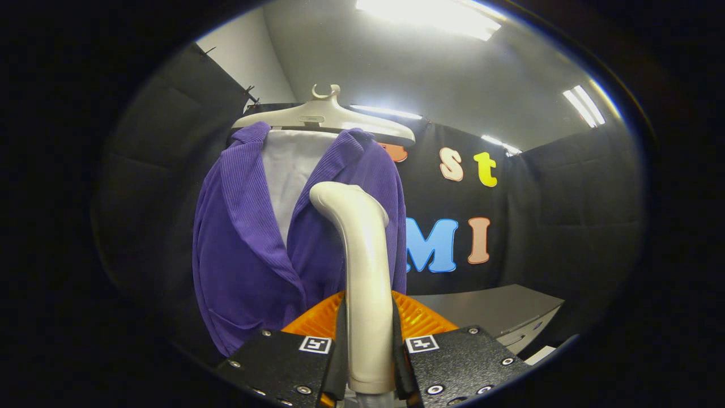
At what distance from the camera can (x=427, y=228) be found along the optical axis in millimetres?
829

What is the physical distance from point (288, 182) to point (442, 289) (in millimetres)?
862

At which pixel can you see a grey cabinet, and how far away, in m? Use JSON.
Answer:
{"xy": [498, 311], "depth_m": 0.338}

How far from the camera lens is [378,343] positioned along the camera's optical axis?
0.076 m

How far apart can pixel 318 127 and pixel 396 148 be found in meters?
0.681

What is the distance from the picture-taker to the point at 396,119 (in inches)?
36.83

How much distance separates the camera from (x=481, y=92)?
1603mm

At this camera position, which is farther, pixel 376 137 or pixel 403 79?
pixel 403 79

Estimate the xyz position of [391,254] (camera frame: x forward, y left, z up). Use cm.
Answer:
(24.6, -3.1, -6.8)

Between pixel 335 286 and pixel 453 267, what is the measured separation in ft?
2.568

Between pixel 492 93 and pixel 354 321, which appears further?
pixel 492 93

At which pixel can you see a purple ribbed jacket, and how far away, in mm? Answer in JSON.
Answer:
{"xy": [243, 249], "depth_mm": 195}

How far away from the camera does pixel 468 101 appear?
1883 mm

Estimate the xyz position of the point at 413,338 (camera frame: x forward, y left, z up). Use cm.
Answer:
(6.1, -1.9, -6.4)

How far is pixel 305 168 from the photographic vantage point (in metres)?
0.255

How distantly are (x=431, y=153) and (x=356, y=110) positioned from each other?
50.4 centimetres

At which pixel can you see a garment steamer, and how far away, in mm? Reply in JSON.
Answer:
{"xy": [362, 272], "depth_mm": 112}

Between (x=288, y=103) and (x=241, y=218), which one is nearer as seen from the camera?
(x=241, y=218)

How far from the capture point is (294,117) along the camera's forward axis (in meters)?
0.283

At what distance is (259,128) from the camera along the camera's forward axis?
241 mm
